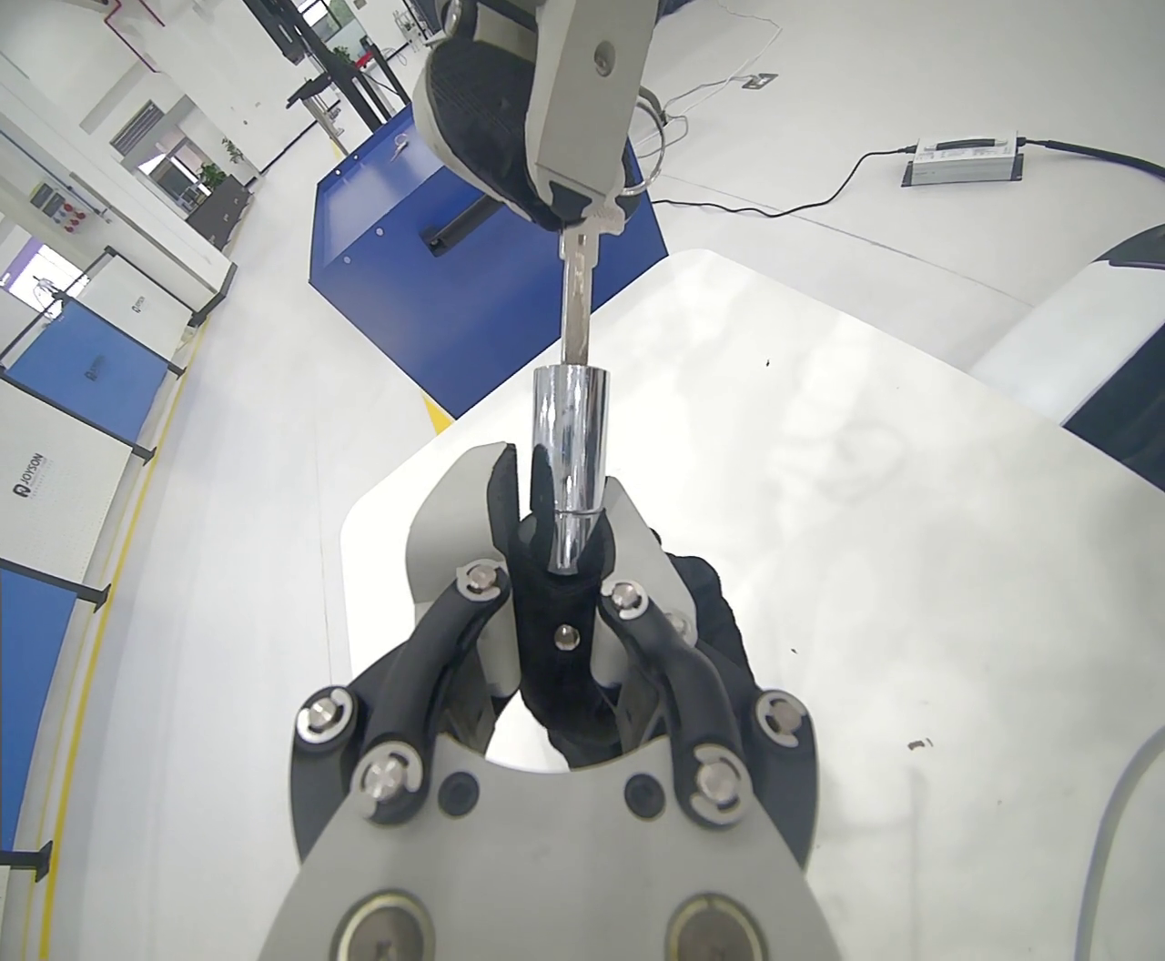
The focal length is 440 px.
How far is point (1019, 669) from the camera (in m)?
0.219
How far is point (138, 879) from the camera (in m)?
1.286
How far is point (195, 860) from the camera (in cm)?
121.8
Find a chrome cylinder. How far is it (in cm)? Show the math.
Pixel: (568, 391)
Edge pixels: (568, 573), (571, 365)
Size in pixels = √((571 − 568)² + (573 − 365)²) = 208 px
Real size ≈ 5.0 cm
Distance = focal length × real size ÷ size in pixels = 440 × 5.0 ÷ 208 = 10.6 cm
